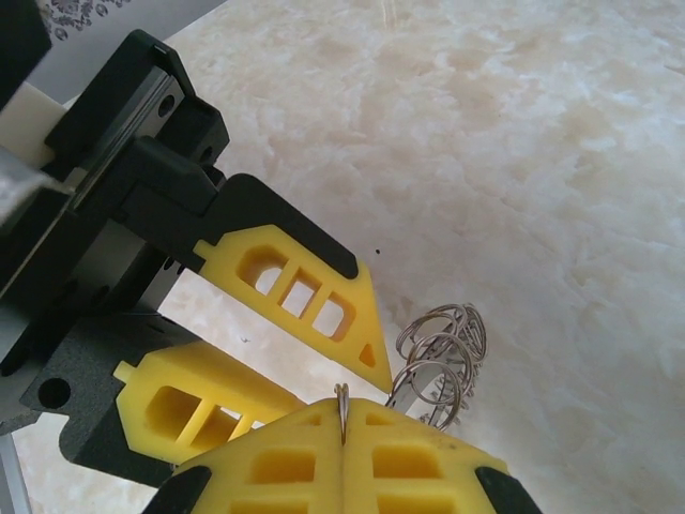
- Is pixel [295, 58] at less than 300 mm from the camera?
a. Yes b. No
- b
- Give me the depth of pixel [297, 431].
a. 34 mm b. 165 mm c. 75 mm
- c
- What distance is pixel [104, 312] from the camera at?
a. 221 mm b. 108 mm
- b
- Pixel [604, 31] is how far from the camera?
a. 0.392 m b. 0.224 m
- a
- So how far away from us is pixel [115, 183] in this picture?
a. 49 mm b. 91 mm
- b
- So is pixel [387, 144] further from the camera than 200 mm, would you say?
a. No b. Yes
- b
